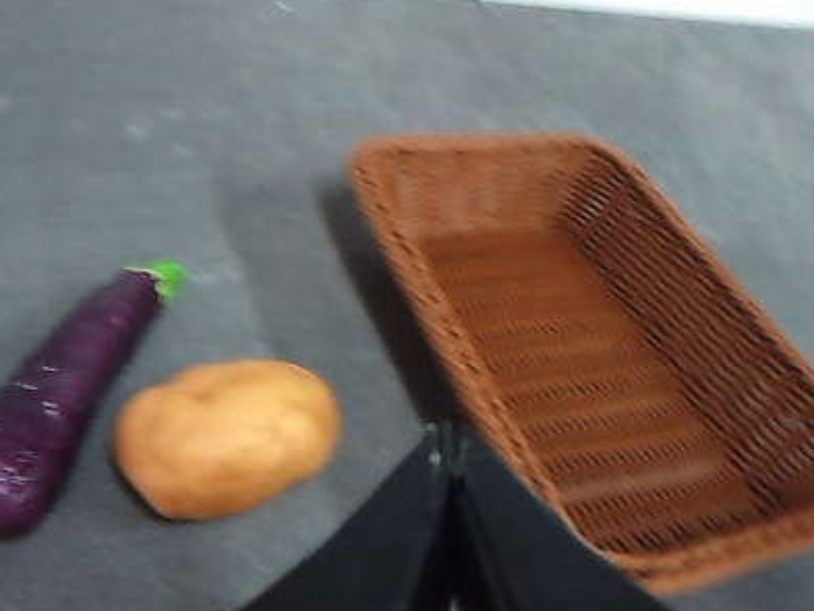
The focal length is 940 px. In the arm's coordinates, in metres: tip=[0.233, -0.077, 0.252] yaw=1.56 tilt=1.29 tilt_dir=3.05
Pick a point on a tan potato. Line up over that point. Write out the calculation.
Tan potato: at (212, 442)
Going straight down, the gripper lands: below the image
Error right in the image ≈ -0.042 m
Error up in the image ≈ 0.158 m
Image right, in the arm's axes = (cos(yaw), sin(yaw)) = (cos(1.56), sin(1.56)) = (0.011, 1.000)
Image up, in the arm's axes = (-sin(yaw), cos(yaw)) = (-1.000, 0.011)
Move = error right × image right + error up × image up = -0.042 × (0.011, 1.000) + 0.158 × (-1.000, 0.011) = (-0.158, -0.040) m
Goal = tip + move = (0.233, -0.077) + (-0.158, -0.040) = (0.075, -0.117) m
Distance to move = √((-0.158)² + (-0.040)²) = 0.163 m
Lined up before moving (within 0.02 m)? 0.163 ≥ 0.02, so no
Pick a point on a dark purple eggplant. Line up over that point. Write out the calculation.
Dark purple eggplant: at (23, 444)
Going straight down, the gripper lands: below the image
Error right in the image ≈ -0.108 m
Error up in the image ≈ 0.151 m
Image right, in the arm's axes = (cos(yaw), sin(yaw)) = (cos(1.56), sin(1.56)) = (0.011, 1.000)
Image up, in the arm's axes = (-sin(yaw), cos(yaw)) = (-1.000, 0.011)
Move = error right × image right + error up × image up = -0.108 × (0.011, 1.000) + 0.151 × (-1.000, 0.011) = (-0.152, -0.106) m
Goal = tip + move = (0.233, -0.077) + (-0.152, -0.106) = (0.081, -0.183) m
Distance to move = √((-0.152)² + (-0.106)²) = 0.185 m
Lined up before moving (within 0.02 m)? 0.185 ≥ 0.02, so no
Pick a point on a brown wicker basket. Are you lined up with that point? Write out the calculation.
Brown wicker basket: at (612, 359)
Going straight down, the gripper lands: below the image
Error right in the image ≈ 0.159 m
Error up in the image ≈ 0.303 m
Image right, in the arm's axes = (cos(yaw), sin(yaw)) = (cos(1.56), sin(1.56)) = (0.011, 1.000)
Image up, in the arm's axes = (-sin(yaw), cos(yaw)) = (-1.000, 0.011)
Move = error right × image right + error up × image up = 0.159 × (0.011, 1.000) + 0.303 × (-1.000, 0.011) = (-0.301, 0.162) m
Goal = tip + move = (0.233, -0.077) + (-0.301, 0.162) = (-0.068, 0.085) m
Distance to move = √((-0.301)² + 0.162²) = 0.342 m
Lined up (within 0.02 m)? 0.342 ≥ 0.02, so no
